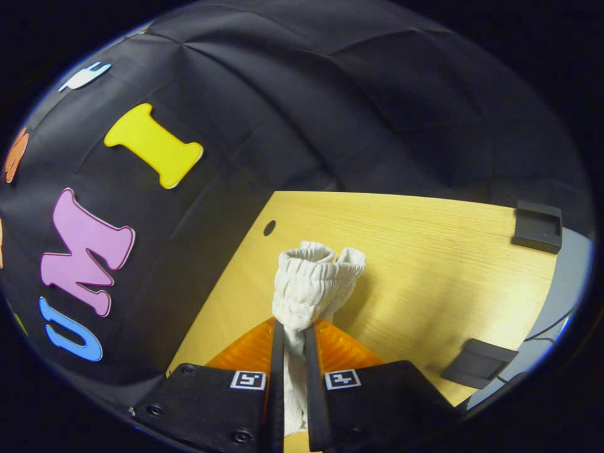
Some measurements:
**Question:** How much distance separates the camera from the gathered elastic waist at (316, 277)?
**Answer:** 5.4 inches

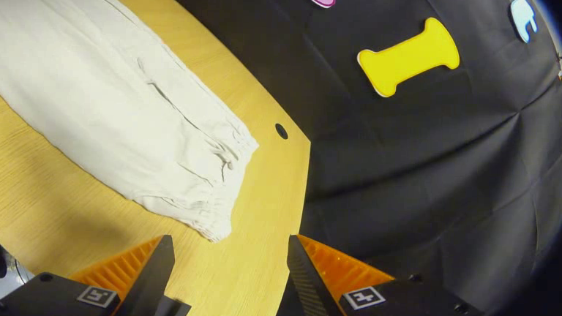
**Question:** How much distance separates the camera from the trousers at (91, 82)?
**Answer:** 9.0 inches

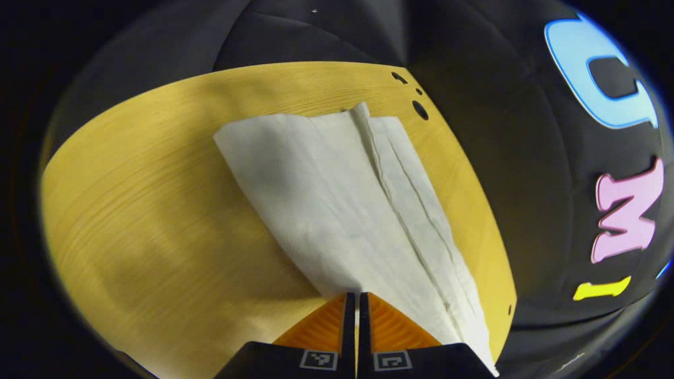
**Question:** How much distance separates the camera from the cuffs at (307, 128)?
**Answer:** 6.9 inches

